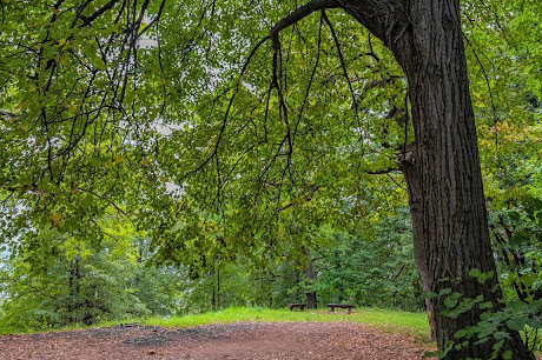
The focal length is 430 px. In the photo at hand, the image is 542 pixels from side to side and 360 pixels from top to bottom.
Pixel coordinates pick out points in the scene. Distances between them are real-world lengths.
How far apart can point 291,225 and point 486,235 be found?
2496 mm

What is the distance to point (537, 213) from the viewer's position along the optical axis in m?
2.61

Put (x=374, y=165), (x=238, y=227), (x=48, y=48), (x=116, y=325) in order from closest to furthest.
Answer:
(x=48, y=48) → (x=238, y=227) → (x=374, y=165) → (x=116, y=325)

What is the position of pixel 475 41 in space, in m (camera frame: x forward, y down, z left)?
(6.83, -2.11, -3.09)

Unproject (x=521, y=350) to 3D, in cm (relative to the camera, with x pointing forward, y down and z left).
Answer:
(316, 116, -171)

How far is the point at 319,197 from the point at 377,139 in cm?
127

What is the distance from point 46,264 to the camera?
4.65 metres

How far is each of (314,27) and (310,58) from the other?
0.61 m

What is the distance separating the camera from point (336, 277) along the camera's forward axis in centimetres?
2620

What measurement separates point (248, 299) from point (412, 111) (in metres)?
27.7

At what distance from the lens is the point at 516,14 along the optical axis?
36.8 ft

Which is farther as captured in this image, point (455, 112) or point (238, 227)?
point (238, 227)

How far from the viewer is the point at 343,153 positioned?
730 cm

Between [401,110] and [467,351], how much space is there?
4.50 meters

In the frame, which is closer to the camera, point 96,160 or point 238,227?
point 96,160

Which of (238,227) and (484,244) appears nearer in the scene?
(484,244)

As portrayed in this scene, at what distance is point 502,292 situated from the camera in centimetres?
334

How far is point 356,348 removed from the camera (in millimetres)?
9429

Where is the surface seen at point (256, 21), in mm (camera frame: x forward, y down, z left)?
(6711, -2474, 237)

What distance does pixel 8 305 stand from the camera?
17551 mm

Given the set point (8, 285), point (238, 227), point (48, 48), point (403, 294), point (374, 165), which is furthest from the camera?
point (403, 294)

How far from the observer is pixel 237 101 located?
5.32 metres

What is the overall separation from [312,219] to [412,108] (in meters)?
2.81
